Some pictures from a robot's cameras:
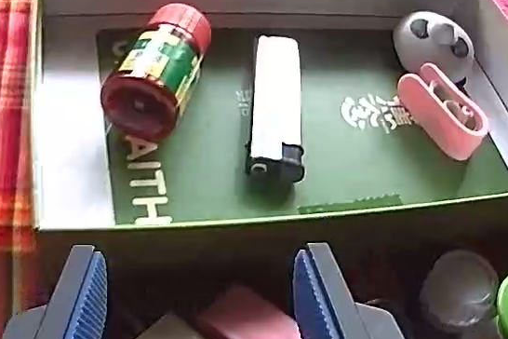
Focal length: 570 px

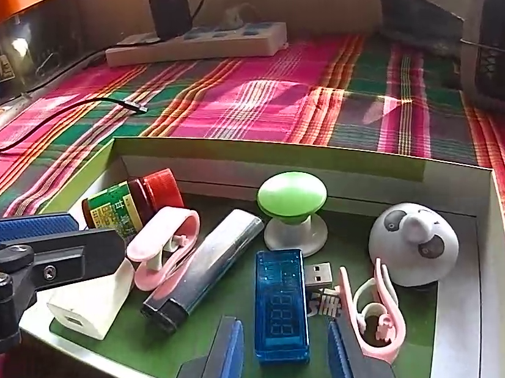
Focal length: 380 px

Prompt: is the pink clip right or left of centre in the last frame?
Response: left

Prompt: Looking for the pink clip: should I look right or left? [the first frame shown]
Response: right

